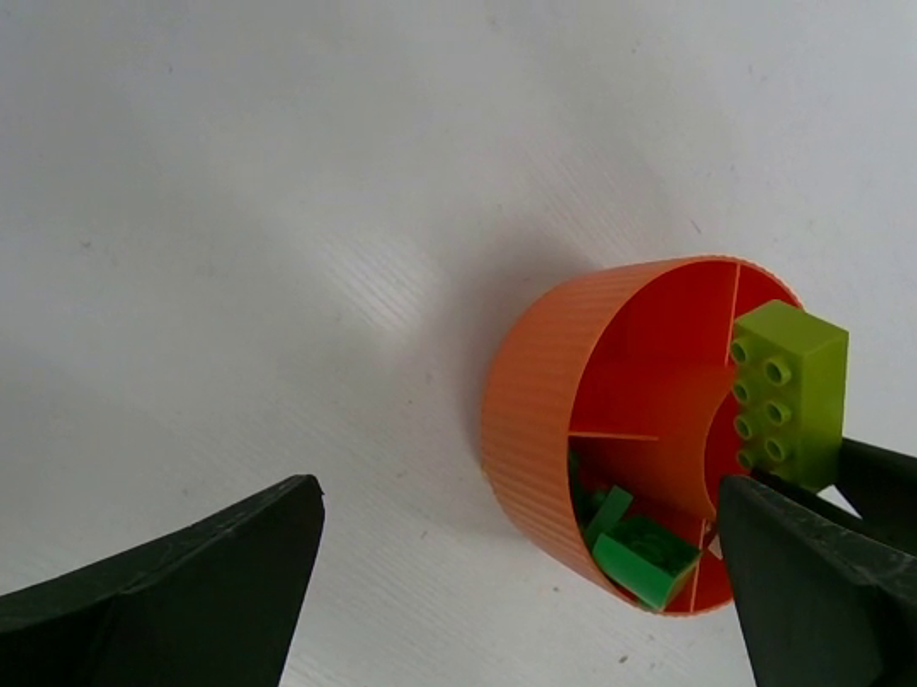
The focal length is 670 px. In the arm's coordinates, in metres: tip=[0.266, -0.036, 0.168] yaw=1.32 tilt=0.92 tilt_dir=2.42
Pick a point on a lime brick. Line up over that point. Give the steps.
Lime brick: pixel (788, 395)
Where the gripper would land: (335, 424)
Error right in the image ≈ 0.104 m
Error up in the image ≈ 0.016 m
Image right, in the arm's axes = (cos(yaw), sin(yaw)) = (cos(1.32), sin(1.32)) = (0.248, 0.969)
Image up, in the arm's axes = (-sin(yaw), cos(yaw)) = (-0.969, 0.248)
Move = error right × image right + error up × image up = 0.104 × (0.248, 0.969) + 0.016 × (-0.969, 0.248) = (0.010, 0.105) m
New position = tip + move = (0.266, -0.036) + (0.010, 0.105) = (0.276, 0.069) m
Length of the move = √(0.010² + 0.105²) = 0.105 m
Lined up already (within 0.02 m)? 0.105 ≥ 0.02, so no
